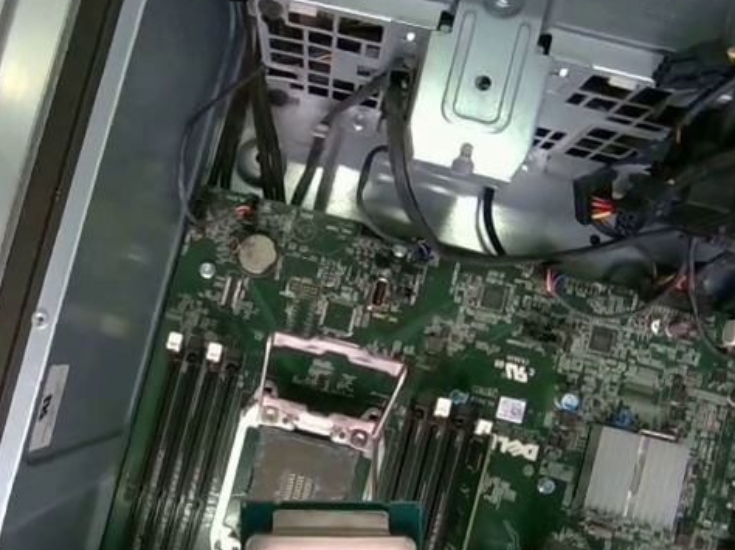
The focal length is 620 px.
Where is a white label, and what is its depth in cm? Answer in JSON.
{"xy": [47, 423], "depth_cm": 21.4}
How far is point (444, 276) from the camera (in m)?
0.316
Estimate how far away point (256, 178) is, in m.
0.340
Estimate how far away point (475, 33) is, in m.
0.238
